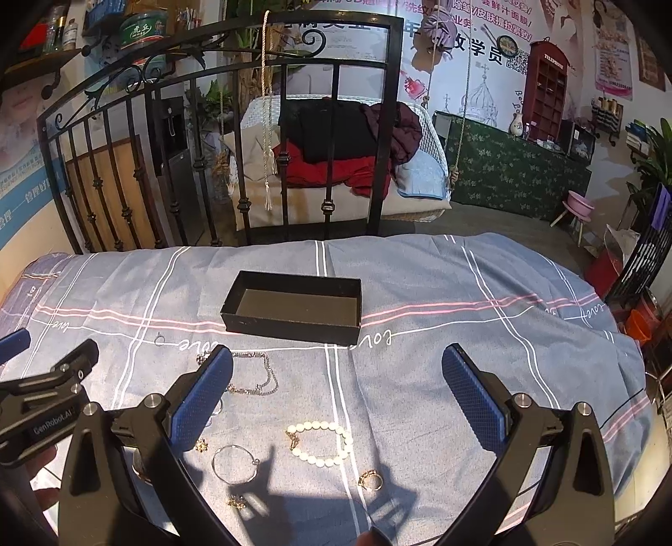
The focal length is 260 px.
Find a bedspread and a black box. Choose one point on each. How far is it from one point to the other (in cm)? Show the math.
Bedspread: pixel (526, 319), depth ≈ 36.6 cm
Black box: pixel (302, 308), depth ≈ 39.9 cm
Offset across the image ≈ 39.5 cm
Depth offset = 39.9 − 36.6 = 3.3 cm
Distance = √(offset across the image² + depth offset²) = √(39.5² + 3.3²) = 39.6 cm
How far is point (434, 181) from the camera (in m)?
1.120
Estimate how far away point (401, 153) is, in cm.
118.5
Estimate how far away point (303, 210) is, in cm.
111.4
